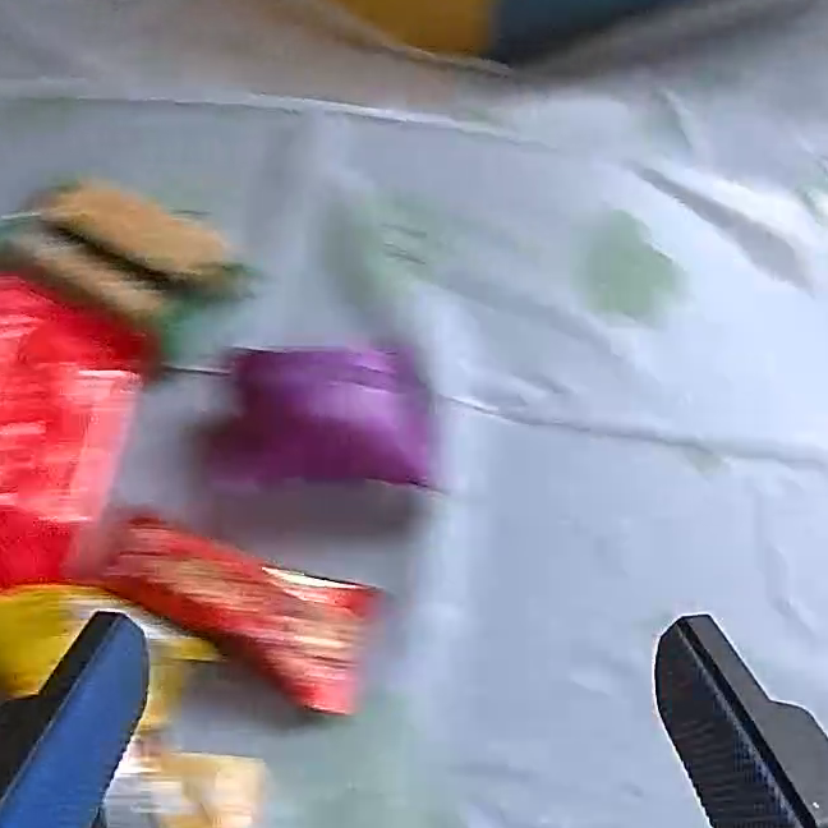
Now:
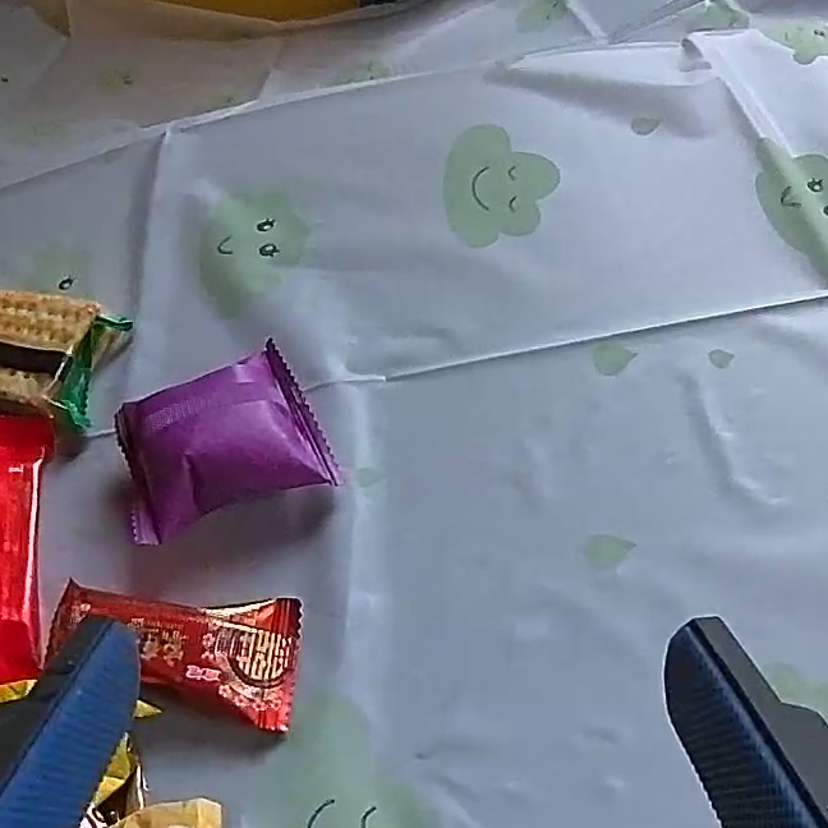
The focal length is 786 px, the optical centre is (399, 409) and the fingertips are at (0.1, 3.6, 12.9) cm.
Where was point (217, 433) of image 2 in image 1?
[328, 406]
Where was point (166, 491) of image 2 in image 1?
[261, 445]
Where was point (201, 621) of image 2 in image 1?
[270, 582]
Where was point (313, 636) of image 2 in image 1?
[380, 630]
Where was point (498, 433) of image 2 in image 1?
[591, 496]
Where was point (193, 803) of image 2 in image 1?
[227, 759]
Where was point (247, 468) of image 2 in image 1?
[350, 449]
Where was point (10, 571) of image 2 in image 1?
[80, 472]
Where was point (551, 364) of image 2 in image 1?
[648, 448]
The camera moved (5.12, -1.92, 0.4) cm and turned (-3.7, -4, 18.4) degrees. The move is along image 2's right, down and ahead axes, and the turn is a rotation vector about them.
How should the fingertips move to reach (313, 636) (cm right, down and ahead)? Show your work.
In image 1: (380, 630)
Lens distortion: small
Corrected for the turn = (380, 630) rotated by (3.7, 4, -18.4) degrees = (496, 564)
Disparity in x = 496 - 313 = 183 px
Pixels from centre = 496 - 399 = 97 px
Depth = (focal length × move right - pixels from centre × move ahead) / disparity = (786 × 5.12 - 97 × 0.4) / 183 = (4024.32 - 38.8) / 183 = 3985.52 / 183 = 21.8 cm
Right of the camera ≈ -2.5 cm
Down from the camera ≈ 6.5 cm
From the fingertips = (right, down, depth) - fingertips = (-2.5, 6.5, 21.8) - (0.1, 3.6, 12.9) = (-2.6, 2.9, 8.9) cm
Between the fingers? no
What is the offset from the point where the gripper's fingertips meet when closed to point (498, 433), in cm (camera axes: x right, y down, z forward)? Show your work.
In image 1: (591, 496)
Lens distortion: small
Corrected for the turn = (591, 496) rotated by (3.7, 4, -18.4) degrees = (659, 372)
Disparity in x = 659 - 498 = 161 px
Pixels from centre = 659 - 399 = 260 px
Depth = (focal length × move right - pixels from centre × move ahead) / disparity = (786 × 5.12 - 260 × 0.4) / 161 = (4024.32 - 104) / 161 = 3920.32 / 161 = 24.3 cm
Right of the camera = (x - centre x) × depth / focal length = (498 - 399) × 24.3 / 786 = 3.1 cm
Down from the camera = (y - centre y) × depth / focal length = (433 - 409) × 24.3 / 786 = 0.7 cm
From the fingertips = (right, down, depth) - fingertips = (3.1, 0.7, 24.3) - (0.1, 3.6, 12.9) = (3.0, -2.9, 11.4) cm
Between the fingers? no
